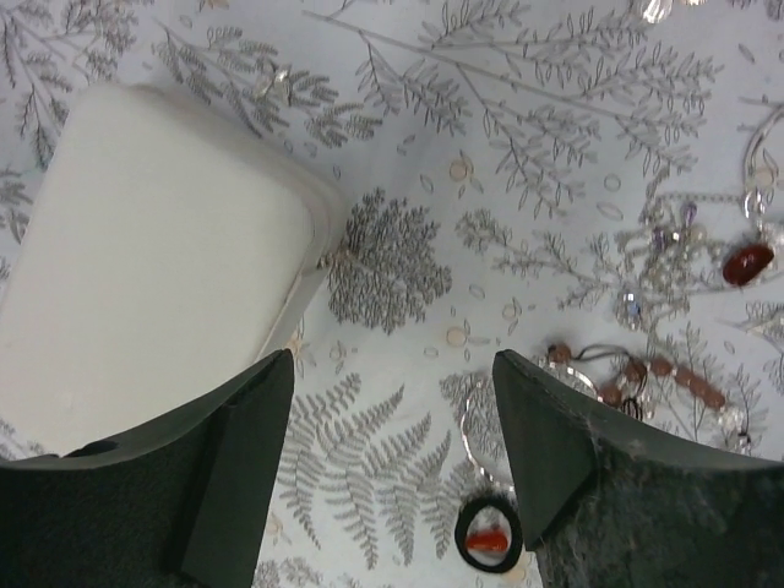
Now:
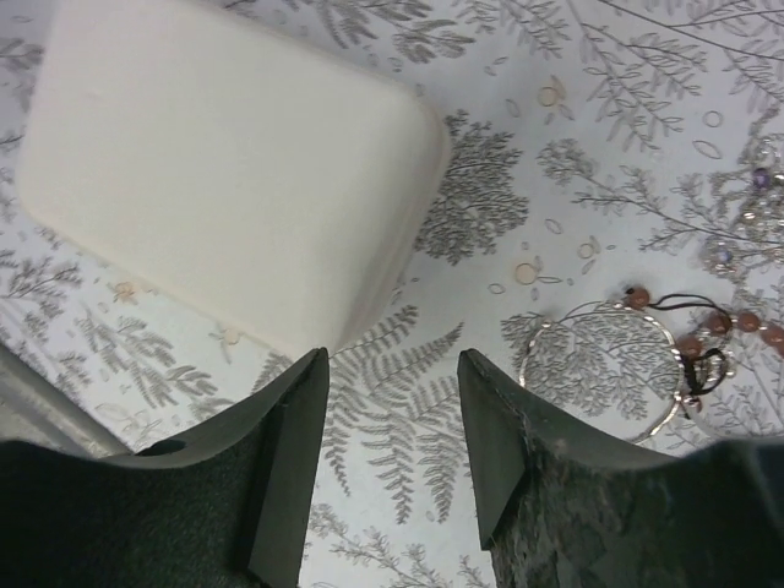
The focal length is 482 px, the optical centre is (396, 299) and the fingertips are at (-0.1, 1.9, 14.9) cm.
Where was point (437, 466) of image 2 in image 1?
[397, 515]
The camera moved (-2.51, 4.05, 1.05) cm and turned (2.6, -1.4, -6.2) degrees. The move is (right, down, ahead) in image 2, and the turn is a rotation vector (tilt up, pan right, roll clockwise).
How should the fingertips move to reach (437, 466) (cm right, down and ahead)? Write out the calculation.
Same point in image 1: (397, 515)
Lens distortion: small
Without the rotation = (397, 515) rotated by (-2.6, 1.4, 6.2) degrees = (384, 541)
Disparity in y = 541 − 466 = 75 px
Pixels from centre = 541 − 299 = 242 px
Depth = (focal length × move down − pixels from centre × move ahead) ÷ disparity = (482 × 4.05 − 242 × 1.05) ÷ 75 = (1952.1 − 254.1) ÷ 75 = 1698 ÷ 75 = 22.6 cm
Right of the camera = (x − centre x) × depth ÷ focal length = (437 − 396) × 22.6 ÷ 482 = 1.9 cm
Down from the camera = (y − centre y) × depth ÷ focal length = (466 − 299) × 22.6 ÷ 482 = 7.8 cm
Offset = (right, down, depth) − fingertips = (1.9, 7.8, 22.6) − (-0.1, 1.9, 14.9) = (2.0, 5.9, 7.7) cm
Is that point where the fingertips would close? no
